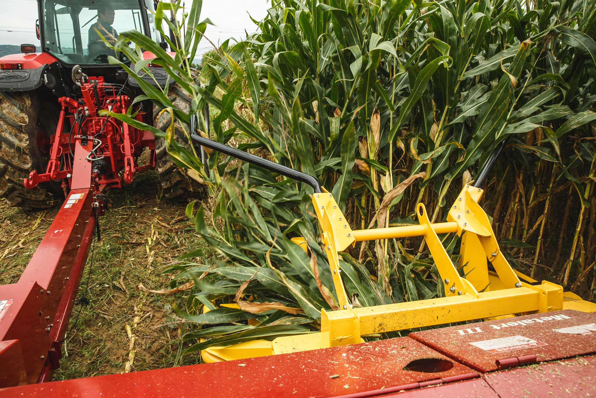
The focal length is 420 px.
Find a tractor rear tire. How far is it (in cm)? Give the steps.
Position in the image: (164, 161)
Opposite edges: (170, 88), (180, 200)
Span in the image = √((180 − 170)² + (200 − 88)²) = 112 px
Physical span ≈ 132.1 cm
Depth = focal length × physical span ÷ span in the image = 420 × 132.1 ÷ 112 = 495.4 cm
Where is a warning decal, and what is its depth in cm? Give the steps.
Position in the image: (507, 344)
Opposite edges: (470, 343), (547, 344)
Span in the image = √((547 − 470)² + (344 − 343)²) = 77 px
Physical span ≈ 29.0 cm
Depth = focal length × physical span ÷ span in the image = 420 × 29.0 ÷ 77 = 158.2 cm
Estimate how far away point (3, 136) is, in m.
4.594
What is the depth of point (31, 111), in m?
4.728
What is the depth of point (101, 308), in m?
3.545
